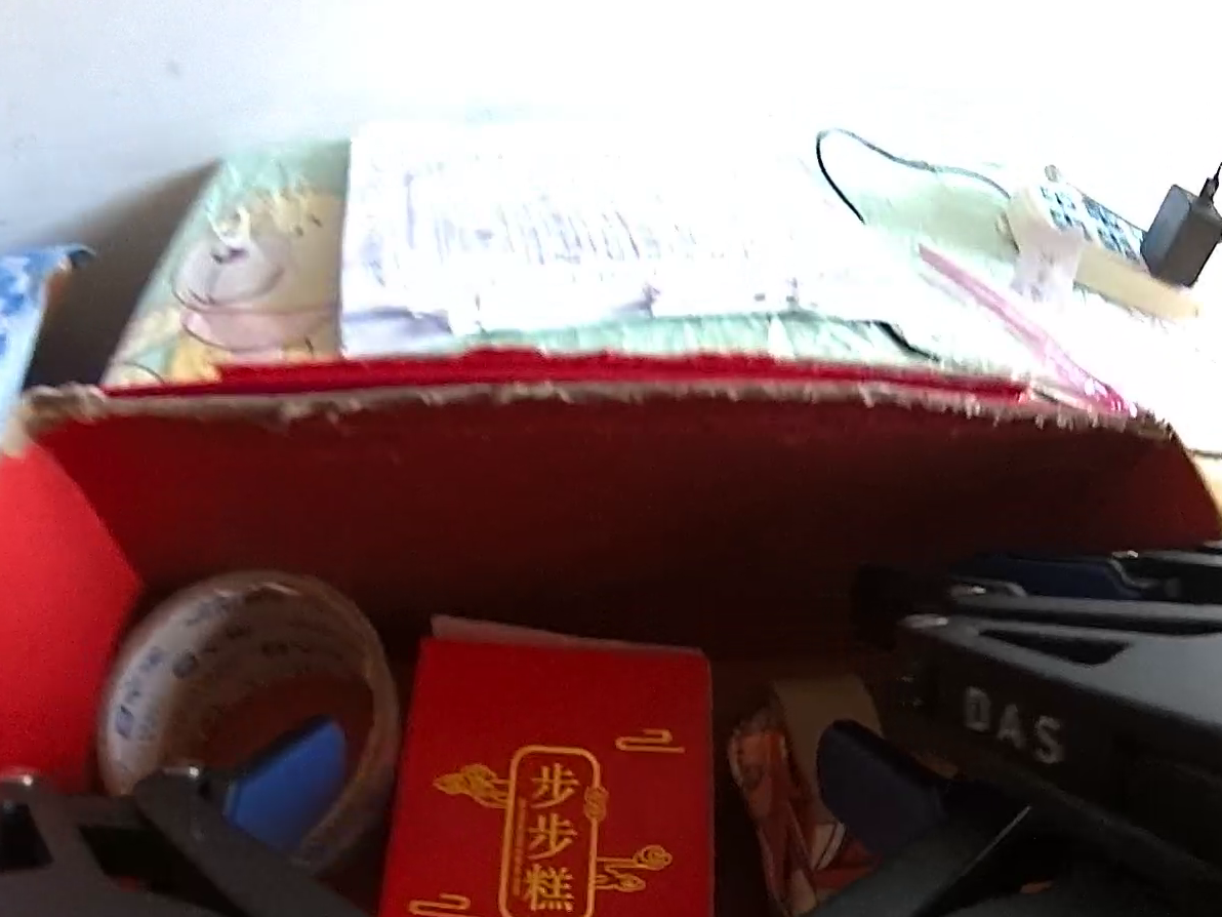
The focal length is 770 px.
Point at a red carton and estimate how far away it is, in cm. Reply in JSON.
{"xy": [555, 772], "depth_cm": 18.6}
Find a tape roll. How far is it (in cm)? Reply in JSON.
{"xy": [225, 638], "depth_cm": 20.9}
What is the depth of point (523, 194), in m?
0.394
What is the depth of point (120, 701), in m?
0.173
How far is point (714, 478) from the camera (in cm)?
17.2
